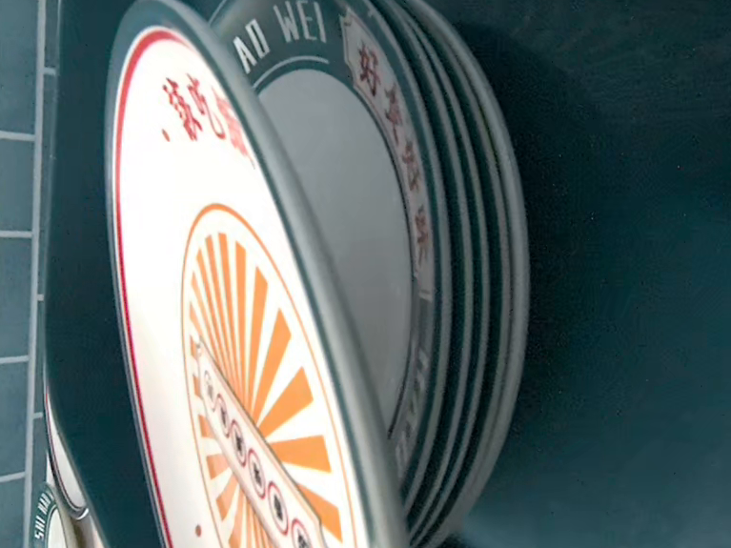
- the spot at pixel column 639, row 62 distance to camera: 14.6 cm
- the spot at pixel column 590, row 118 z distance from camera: 15.8 cm
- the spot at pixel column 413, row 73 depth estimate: 15.3 cm
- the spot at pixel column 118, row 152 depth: 18.7 cm
